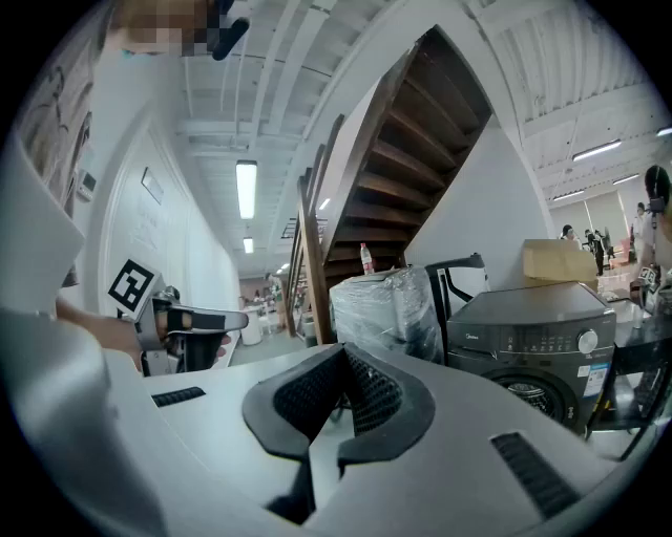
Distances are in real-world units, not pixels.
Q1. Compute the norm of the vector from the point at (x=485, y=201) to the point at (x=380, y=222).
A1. About 1.15m.

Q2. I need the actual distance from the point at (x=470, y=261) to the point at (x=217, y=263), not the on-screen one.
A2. About 3.61m.

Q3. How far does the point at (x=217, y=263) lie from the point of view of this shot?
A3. About 2.43m.

